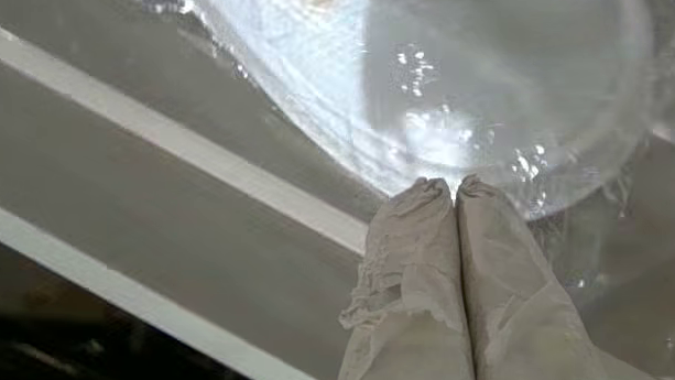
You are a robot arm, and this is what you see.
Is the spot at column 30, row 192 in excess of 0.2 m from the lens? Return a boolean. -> True
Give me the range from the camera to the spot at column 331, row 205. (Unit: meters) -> Depth: 0.258 m.
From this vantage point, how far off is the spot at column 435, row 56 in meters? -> Depth: 0.237 m.
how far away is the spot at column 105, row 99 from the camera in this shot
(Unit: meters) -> It's roughly 0.267 m from the lens.
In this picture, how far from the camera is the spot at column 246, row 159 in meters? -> It's about 0.263 m away.
